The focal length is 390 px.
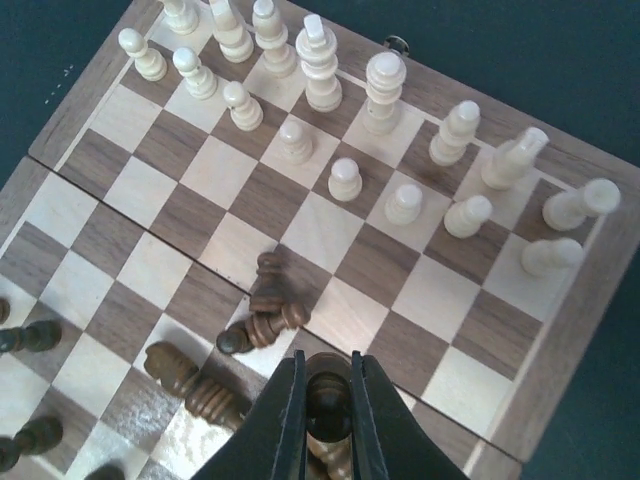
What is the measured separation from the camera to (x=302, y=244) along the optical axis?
0.618ft

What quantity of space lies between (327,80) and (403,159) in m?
0.052

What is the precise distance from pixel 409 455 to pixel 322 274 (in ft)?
0.439

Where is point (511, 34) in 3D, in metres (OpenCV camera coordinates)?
(0.111, -0.117, 0.220)

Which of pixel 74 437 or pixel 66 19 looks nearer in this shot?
pixel 74 437

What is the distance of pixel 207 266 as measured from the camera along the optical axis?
19.1cm

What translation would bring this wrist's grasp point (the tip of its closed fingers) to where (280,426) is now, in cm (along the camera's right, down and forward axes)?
(-0.8, -0.5, -3.5)

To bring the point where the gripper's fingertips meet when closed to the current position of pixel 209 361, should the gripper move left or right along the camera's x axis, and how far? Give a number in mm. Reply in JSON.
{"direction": "left", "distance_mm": 53}

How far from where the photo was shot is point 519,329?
6.84 inches

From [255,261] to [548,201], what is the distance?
139mm

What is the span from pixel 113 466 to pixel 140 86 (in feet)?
0.627

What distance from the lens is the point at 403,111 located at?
19.5cm

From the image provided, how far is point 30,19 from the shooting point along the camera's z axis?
0.251 m

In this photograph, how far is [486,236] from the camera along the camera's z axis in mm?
181

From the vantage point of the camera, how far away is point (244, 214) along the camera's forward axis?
0.634 feet

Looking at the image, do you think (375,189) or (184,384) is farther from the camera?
(375,189)

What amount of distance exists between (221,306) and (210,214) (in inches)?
1.80

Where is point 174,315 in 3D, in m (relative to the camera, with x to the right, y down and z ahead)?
(-0.068, 0.036, 0.189)

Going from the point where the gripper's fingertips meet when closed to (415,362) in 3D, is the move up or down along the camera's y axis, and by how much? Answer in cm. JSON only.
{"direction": "down", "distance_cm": 2.1}

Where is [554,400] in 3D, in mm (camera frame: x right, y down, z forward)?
(104, 69, 168)

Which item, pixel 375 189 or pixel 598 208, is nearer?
pixel 598 208

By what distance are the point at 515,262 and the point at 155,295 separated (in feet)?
0.562

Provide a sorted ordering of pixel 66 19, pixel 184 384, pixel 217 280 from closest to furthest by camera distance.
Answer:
pixel 184 384 < pixel 217 280 < pixel 66 19

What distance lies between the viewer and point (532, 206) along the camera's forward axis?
0.596ft

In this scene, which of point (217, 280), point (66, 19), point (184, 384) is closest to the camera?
point (184, 384)

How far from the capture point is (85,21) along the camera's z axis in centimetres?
24.8

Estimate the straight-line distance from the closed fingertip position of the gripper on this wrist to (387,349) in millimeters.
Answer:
89
